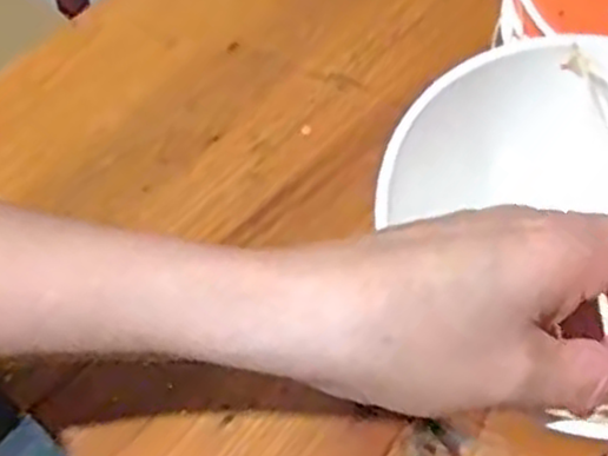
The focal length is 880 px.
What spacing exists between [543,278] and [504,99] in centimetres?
14.1

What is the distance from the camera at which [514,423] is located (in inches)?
16.04

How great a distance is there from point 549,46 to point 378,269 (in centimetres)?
16.1

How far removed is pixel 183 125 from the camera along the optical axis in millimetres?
499

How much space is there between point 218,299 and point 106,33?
322mm

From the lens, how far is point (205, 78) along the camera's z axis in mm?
516

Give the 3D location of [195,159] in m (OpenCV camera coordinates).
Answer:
(-0.056, -0.037, 0.489)

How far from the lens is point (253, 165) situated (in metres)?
0.486

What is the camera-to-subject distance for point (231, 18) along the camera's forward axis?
53.3 centimetres

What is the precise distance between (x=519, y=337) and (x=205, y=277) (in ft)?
0.295

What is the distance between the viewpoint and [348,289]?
23.7 cm

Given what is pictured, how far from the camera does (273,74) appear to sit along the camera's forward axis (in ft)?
1.691

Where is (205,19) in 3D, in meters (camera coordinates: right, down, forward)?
(-0.056, -0.125, 0.534)

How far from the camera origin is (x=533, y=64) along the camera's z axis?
13.93 inches

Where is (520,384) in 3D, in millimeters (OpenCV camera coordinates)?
(62, 44, 241)

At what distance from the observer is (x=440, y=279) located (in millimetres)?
237
